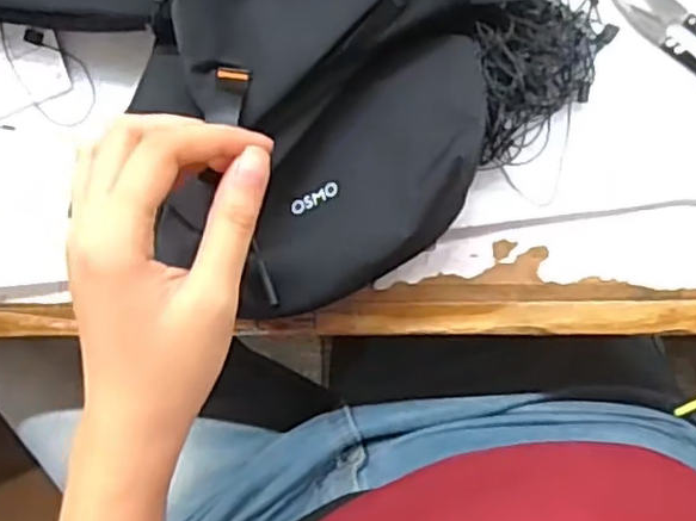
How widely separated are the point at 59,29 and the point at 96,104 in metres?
0.05

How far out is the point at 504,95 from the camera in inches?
14.41

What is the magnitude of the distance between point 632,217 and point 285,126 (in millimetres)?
180

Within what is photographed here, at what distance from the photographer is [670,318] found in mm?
379

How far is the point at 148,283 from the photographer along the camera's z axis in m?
0.27

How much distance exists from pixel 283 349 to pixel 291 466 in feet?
2.42

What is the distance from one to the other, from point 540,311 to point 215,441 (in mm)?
217

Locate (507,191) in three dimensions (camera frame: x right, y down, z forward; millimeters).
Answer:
(80, -35, 384)

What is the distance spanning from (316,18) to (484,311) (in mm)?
166

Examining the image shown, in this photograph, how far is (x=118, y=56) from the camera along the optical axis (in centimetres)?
41.3

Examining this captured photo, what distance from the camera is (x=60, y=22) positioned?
416 mm

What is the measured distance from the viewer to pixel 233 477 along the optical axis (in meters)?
0.44

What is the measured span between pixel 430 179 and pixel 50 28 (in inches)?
9.34

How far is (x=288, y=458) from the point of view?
17.30 inches

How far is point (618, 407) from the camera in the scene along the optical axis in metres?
0.43

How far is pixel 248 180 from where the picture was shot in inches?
11.35

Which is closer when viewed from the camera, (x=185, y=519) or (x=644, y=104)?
(x=644, y=104)

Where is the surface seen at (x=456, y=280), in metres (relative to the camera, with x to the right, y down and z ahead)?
(0.055, 0.011, 0.392)

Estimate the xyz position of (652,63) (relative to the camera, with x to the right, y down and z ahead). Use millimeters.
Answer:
(150, -97, 381)
